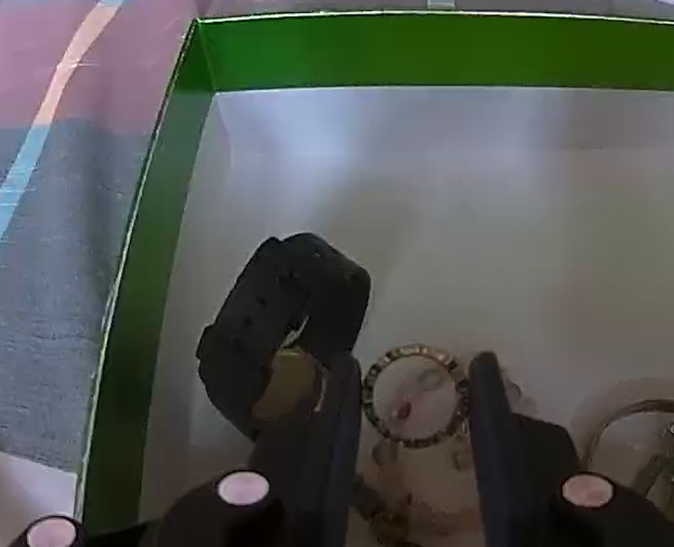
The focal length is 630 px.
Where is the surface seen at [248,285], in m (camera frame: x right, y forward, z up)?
(-0.022, 0.158, -0.003)

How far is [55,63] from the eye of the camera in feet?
1.025

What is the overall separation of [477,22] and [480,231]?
0.079 metres

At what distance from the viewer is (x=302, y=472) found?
0.292 ft

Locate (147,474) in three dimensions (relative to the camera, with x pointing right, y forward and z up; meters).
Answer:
(-0.053, 0.164, -0.056)

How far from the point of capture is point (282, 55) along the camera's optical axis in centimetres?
21.8

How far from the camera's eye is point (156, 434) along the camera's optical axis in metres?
0.173

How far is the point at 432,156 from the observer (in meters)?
0.256

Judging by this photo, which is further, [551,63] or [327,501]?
[551,63]

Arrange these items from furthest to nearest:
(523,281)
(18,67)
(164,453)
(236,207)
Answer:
(18,67) → (236,207) → (523,281) → (164,453)

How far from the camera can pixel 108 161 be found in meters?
0.269

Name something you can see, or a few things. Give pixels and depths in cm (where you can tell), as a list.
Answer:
- silver bangle (669, 463)
- black watch (288, 324): 15.4 cm
- green-walled box (515, 51): 21.2 cm
- small beaded ring bracelet (417, 375)

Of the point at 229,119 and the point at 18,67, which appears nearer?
the point at 229,119

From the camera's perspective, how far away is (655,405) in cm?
19.4

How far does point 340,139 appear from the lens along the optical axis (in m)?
0.254

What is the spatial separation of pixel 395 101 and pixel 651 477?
0.540ft

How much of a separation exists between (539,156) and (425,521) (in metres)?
0.155

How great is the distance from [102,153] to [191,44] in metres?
0.093
